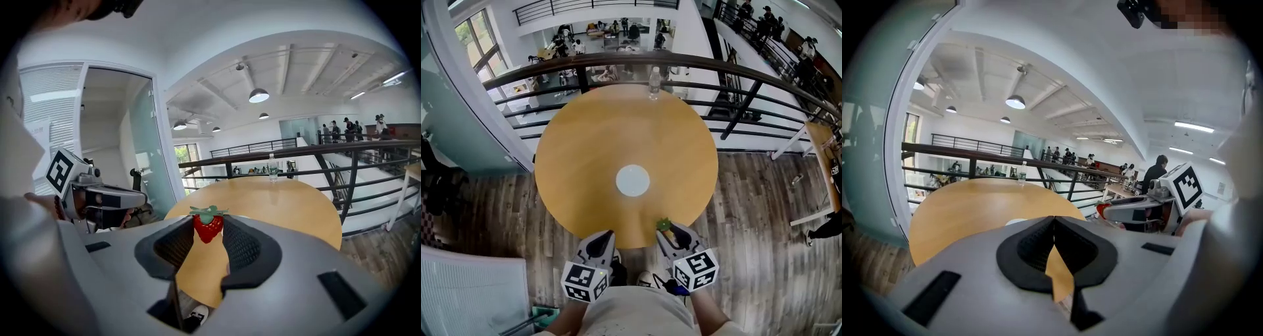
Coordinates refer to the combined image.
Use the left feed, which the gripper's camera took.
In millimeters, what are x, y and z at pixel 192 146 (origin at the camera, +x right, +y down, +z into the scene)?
(-1209, -1337, 6730)

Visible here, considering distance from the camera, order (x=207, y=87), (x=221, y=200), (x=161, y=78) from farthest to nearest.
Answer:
1. (x=207, y=87)
2. (x=161, y=78)
3. (x=221, y=200)

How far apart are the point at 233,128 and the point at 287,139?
3.54 meters

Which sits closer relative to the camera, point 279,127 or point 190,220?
point 190,220

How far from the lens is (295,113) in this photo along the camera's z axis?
424.8 centimetres

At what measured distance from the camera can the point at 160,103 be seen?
1.20 meters

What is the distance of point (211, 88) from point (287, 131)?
5.00m

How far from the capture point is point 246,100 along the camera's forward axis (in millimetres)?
4802

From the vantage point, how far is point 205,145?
289.49 inches

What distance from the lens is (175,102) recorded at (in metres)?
3.72

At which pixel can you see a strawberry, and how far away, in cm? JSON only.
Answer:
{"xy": [209, 227], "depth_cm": 10.1}

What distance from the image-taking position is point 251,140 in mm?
6065

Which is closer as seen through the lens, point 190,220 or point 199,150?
point 190,220

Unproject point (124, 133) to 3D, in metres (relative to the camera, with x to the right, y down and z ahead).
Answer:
(-2.370, -0.922, 2.187)

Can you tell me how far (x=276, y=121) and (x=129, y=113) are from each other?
6798 mm

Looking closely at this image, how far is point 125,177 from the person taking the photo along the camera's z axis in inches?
121.92

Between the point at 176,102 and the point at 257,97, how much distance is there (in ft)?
10.99

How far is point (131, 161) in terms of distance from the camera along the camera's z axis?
222.6 centimetres
